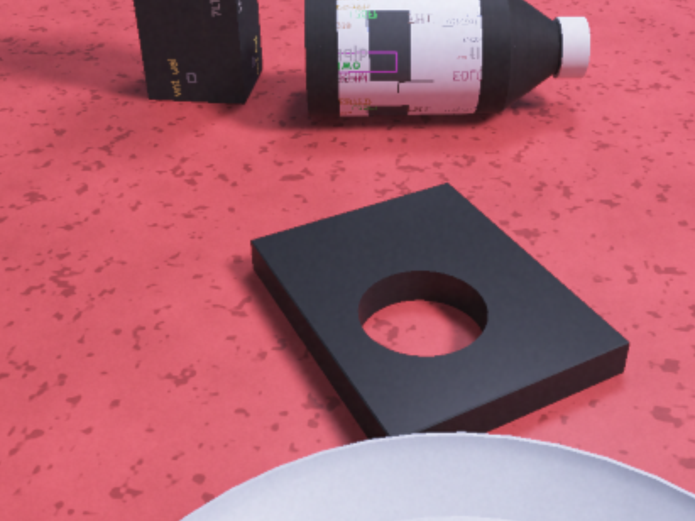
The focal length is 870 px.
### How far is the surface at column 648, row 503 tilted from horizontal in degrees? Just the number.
39

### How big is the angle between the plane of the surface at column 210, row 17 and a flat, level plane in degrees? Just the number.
90

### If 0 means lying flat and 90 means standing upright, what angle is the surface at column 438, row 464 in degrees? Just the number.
38

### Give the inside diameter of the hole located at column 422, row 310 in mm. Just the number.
43

